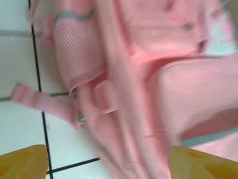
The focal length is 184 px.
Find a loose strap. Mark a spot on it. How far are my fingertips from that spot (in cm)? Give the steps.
Where the fingertips would meet: pixel (108, 154), depth ≈ 9.4 cm
Loose strap: pixel (41, 100), depth ≈ 25.6 cm
Forward = object depth - fingertip depth = 25.6 - 9.4 = 16.2 cm
Right of the fingertips ≈ -9.0 cm
Down from the fingertips ≈ -1.6 cm
Straight-line distance = √(forward² + right² + down²) = √(16.2² + (-9.0)² + (-1.6)²) = 18.6 cm
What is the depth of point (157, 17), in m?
0.229
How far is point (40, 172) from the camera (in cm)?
8.5
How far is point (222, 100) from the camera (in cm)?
25.7
